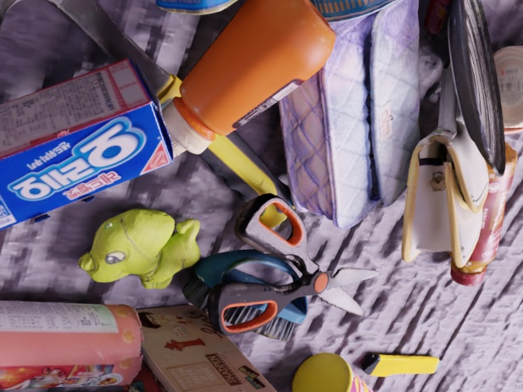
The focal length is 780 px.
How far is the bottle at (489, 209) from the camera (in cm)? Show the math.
Edge pixels: (515, 150), (464, 285)
Real size parallel to the image plane ≈ 16.2 cm
Size in pixels = sqrt((515 - 464)^2 + (285 - 150)^2) = 144 px
Depth = focal length * real size / size in pixels = 780 * 16.2 / 144 = 87.8 cm
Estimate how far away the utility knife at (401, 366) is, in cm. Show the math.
Edge pixels: (362, 365), (436, 368)
Real size parallel to the image plane ≈ 9.5 cm
Size in pixels = sqrt((436 - 362)^2 + (368 - 365)^2) = 74 px
Depth = focal length * real size / size in pixels = 780 * 9.5 / 74 = 100.1 cm
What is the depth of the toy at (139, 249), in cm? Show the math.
Edge pixels: (92, 242), (200, 256)
Real size parallel to the image plane ≈ 8.9 cm
Size in pixels = sqrt((200 - 92)^2 + (256 - 242)^2) = 109 px
Depth = focal length * real size / size in pixels = 780 * 8.9 / 109 = 63.7 cm
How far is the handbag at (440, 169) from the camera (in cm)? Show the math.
Edge pixels: (450, 68), (427, 251)
Real size parallel to the image plane ≈ 17.1 cm
Size in pixels = sqrt((450 - 427)^2 + (251 - 68)^2) = 184 px
Depth = focal length * real size / size in pixels = 780 * 17.1 / 184 = 72.5 cm
